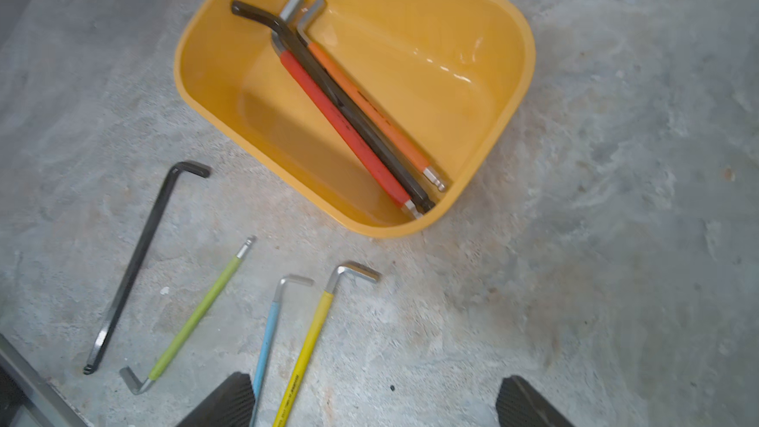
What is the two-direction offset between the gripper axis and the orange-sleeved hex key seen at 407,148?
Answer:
The move is 2.3 centimeters to the right and 3.0 centimeters up.
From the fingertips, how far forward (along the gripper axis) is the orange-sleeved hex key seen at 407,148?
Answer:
16.8 centimeters from the fingertips.
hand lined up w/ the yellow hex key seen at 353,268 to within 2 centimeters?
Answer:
no
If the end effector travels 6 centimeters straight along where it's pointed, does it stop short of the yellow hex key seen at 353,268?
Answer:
yes
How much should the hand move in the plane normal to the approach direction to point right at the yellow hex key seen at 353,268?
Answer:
The sideways and vertical offset from the gripper's axis to the yellow hex key seen at 353,268 is 2.0 centimeters to the left and 4.8 centimeters down.
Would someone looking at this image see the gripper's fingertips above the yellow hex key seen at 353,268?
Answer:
No.
